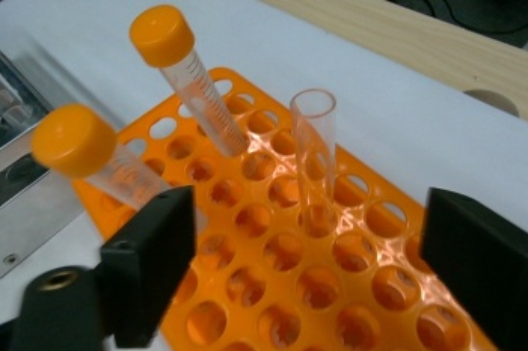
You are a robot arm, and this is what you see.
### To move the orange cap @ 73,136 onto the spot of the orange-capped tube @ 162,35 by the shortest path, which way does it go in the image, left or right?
right

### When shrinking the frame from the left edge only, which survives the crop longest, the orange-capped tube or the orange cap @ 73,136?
the orange-capped tube

